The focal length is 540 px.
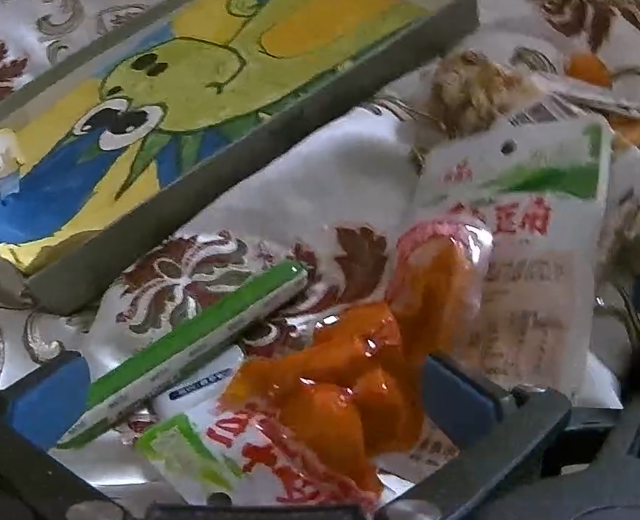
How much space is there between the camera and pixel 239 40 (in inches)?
17.09

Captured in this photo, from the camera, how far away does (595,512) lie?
60 mm

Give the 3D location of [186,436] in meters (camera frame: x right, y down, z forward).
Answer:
(-0.042, 0.058, 0.168)

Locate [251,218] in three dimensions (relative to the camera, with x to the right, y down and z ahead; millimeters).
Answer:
(-35, -21, 277)

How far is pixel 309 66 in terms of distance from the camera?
382 mm

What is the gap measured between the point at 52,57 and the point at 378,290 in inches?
17.35

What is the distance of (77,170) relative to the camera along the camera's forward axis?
367mm

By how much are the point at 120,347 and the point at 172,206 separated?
81 mm

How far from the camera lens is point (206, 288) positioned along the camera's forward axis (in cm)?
25.6

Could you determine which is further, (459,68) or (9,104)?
(9,104)

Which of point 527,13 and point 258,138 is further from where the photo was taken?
point 527,13

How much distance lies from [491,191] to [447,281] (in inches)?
2.15

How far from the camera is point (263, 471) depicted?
15.9cm

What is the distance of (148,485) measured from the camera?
0.569 feet

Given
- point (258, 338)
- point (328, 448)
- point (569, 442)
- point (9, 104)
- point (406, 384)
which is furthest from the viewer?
point (9, 104)

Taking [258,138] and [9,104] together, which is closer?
[258,138]

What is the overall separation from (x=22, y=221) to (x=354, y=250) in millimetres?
212

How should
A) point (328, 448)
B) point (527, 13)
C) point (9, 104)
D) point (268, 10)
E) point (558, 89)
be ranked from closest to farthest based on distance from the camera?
point (328, 448)
point (558, 89)
point (527, 13)
point (9, 104)
point (268, 10)

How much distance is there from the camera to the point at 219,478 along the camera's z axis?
15.8cm

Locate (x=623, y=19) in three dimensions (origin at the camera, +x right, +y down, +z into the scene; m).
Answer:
(0.225, -0.166, 0.321)

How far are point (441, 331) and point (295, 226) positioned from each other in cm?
11.3

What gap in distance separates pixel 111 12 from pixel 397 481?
1.819ft

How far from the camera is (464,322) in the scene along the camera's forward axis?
188 mm
